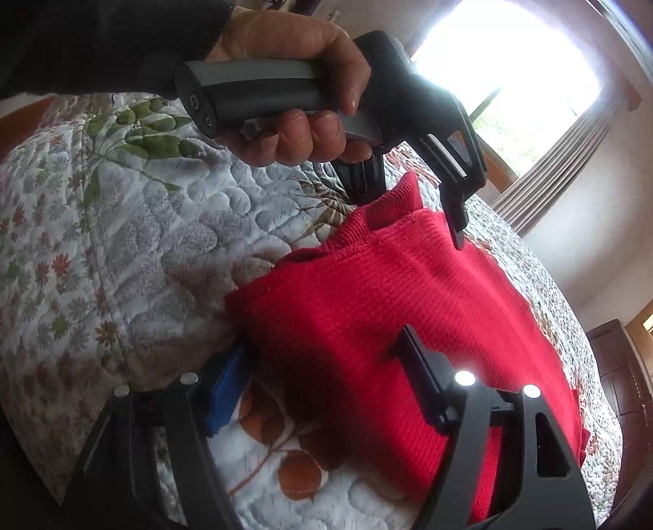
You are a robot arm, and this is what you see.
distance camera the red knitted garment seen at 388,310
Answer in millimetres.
132 millimetres
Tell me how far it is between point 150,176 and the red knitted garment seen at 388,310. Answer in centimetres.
16.9 centimetres
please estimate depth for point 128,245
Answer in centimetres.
11.0 centimetres
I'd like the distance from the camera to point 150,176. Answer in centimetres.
12.5 centimetres
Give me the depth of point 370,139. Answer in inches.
5.3 inches
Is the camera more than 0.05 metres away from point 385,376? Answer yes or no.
Yes
